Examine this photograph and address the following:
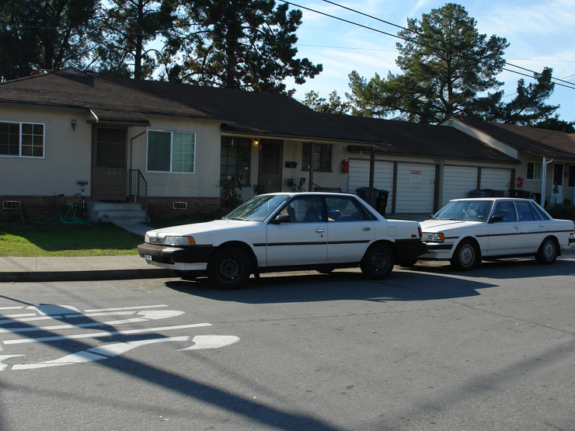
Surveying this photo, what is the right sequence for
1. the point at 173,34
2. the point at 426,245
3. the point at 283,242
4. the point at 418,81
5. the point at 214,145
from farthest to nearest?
1. the point at 418,81
2. the point at 173,34
3. the point at 214,145
4. the point at 426,245
5. the point at 283,242

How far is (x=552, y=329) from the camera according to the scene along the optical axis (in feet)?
23.8

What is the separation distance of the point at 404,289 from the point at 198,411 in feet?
20.0

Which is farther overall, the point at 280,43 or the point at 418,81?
the point at 418,81

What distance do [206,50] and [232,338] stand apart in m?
32.4

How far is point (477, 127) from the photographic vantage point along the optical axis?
105ft

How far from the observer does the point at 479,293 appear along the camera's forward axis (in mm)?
9631

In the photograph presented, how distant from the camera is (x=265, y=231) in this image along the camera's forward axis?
9.38 m

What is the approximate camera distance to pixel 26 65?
2921cm

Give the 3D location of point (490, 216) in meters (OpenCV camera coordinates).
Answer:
(4.44, 0.01, 12.74)

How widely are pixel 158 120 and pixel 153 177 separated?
1.81 meters

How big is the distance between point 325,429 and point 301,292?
5.19 meters

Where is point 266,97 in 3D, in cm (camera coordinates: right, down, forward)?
(-88, -506, 2474)

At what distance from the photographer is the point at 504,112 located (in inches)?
1855

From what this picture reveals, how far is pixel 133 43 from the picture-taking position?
3354cm

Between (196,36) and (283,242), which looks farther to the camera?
(196,36)

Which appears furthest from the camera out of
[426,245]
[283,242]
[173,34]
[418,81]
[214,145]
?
[418,81]

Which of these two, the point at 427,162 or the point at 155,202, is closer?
the point at 155,202

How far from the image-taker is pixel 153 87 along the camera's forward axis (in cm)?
2130

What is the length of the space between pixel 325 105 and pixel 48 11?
2556cm

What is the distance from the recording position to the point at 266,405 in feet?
14.7

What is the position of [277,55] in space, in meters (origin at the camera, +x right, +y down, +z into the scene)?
(-0.60, -9.97, 35.88)

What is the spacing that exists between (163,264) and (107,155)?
10035mm
